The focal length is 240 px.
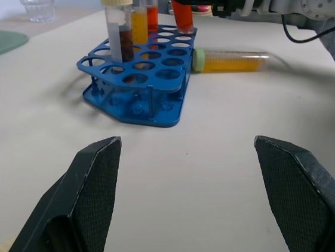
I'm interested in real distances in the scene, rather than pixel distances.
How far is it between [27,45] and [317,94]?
54.5 centimetres

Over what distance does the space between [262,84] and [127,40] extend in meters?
0.208

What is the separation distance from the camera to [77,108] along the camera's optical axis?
0.295 meters

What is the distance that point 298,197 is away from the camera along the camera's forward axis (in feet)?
0.231

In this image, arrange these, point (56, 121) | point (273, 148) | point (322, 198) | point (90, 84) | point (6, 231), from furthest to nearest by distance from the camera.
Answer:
1. point (90, 84)
2. point (56, 121)
3. point (6, 231)
4. point (273, 148)
5. point (322, 198)

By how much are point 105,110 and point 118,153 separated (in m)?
0.192

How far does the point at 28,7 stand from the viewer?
63.0cm

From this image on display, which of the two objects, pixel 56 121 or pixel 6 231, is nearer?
pixel 6 231

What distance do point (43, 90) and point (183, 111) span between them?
7.96 inches

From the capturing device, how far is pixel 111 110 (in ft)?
0.919

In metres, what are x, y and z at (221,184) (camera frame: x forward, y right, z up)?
(0.200, 0.045, -0.049)

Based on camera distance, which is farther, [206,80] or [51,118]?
[206,80]

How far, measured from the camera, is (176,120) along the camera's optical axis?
266mm

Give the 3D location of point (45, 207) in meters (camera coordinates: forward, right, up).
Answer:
(0.061, -0.031, -0.021)

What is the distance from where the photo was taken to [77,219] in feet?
0.199

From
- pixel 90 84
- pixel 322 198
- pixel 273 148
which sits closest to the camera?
pixel 322 198

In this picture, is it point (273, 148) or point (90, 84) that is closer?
point (273, 148)

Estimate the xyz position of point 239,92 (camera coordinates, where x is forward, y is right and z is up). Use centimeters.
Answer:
(33.1, 10.0, 4.7)

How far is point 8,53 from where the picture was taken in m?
0.451

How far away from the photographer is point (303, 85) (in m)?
0.354

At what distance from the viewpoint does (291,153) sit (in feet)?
0.248

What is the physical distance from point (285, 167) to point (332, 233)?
0.024m
